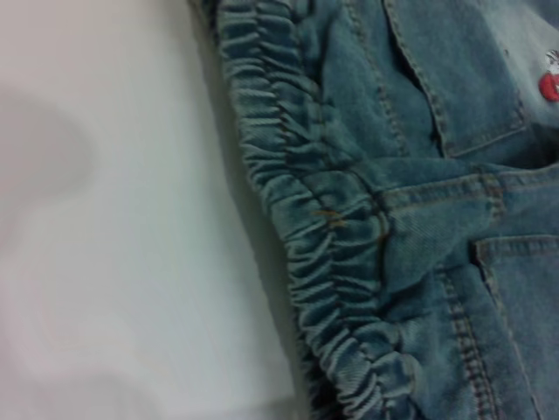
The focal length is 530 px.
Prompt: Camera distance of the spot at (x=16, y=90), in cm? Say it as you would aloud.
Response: Twenty-one centimetres

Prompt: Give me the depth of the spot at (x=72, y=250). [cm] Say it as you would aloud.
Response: Twenty-one centimetres

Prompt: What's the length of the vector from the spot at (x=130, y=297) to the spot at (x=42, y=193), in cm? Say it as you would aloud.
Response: Five centimetres

